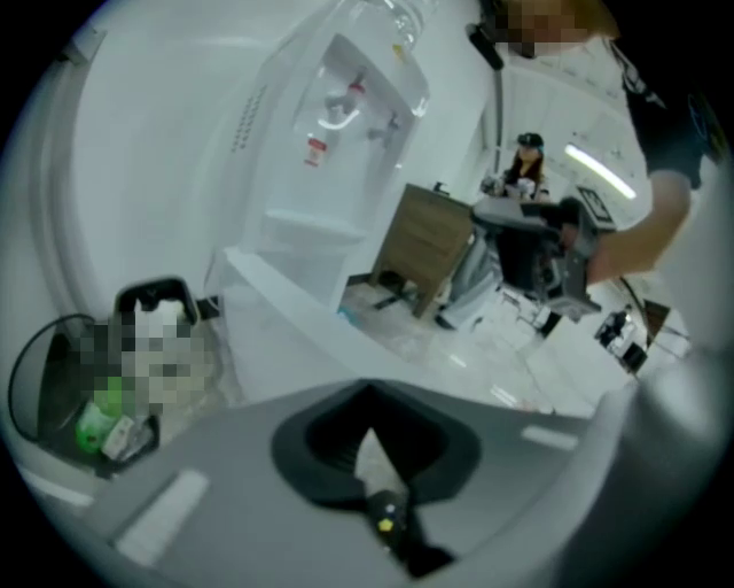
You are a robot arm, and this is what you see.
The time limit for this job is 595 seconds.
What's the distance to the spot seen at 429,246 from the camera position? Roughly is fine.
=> 972 mm
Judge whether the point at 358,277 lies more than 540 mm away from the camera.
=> Yep
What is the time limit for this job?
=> The time limit is 595 seconds.
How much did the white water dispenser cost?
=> Can't tell from the photo.
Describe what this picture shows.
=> A fisheye view of a bright white room shows a water dispenser, a bin with some rubbish, a knife in the foreground, and people in the background, one wearing a cap.
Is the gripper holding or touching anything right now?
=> It appears to be touching or holding a small knife with a dark handle.
